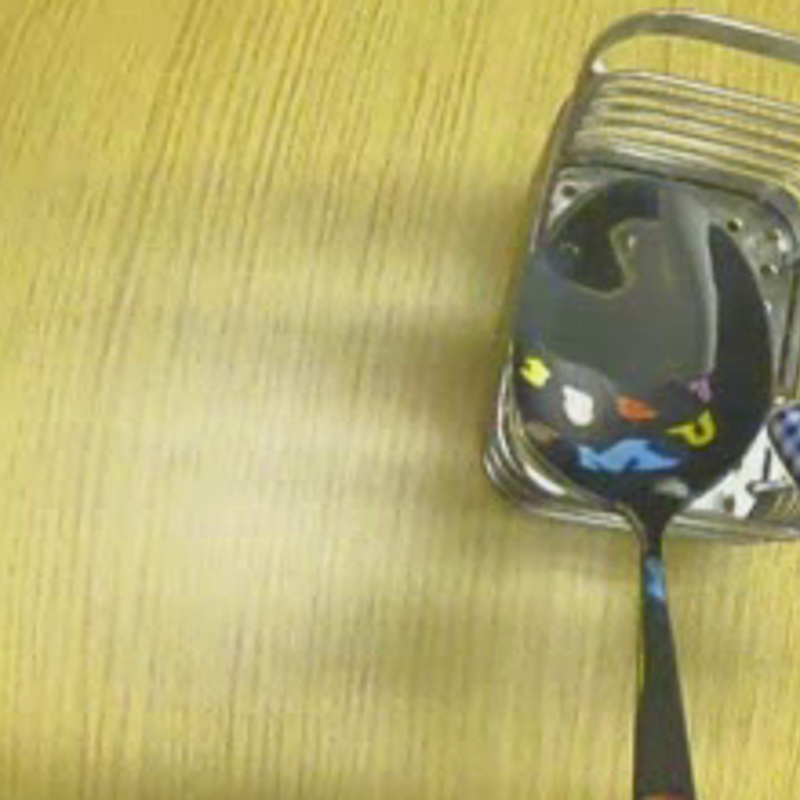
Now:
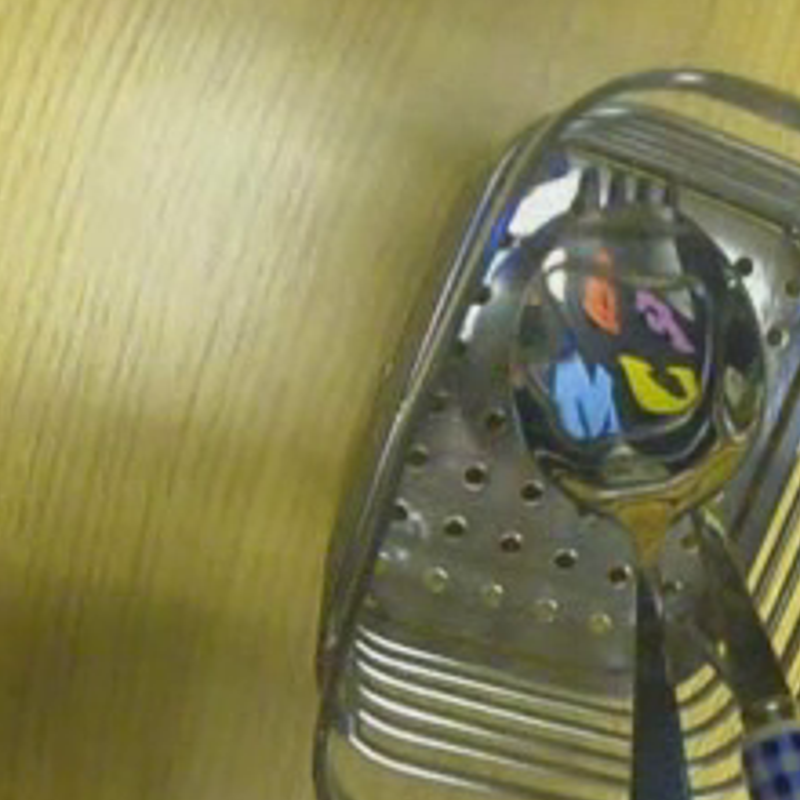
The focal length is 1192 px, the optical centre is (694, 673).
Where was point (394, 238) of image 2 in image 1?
[488, 252]
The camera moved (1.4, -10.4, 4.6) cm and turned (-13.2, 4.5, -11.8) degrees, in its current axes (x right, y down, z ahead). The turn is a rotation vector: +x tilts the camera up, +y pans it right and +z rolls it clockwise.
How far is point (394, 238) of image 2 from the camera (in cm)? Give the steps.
Same point in image 1: (488, 252)
Lens distortion: too large to triangulate
Depth ≈ 19.8 cm
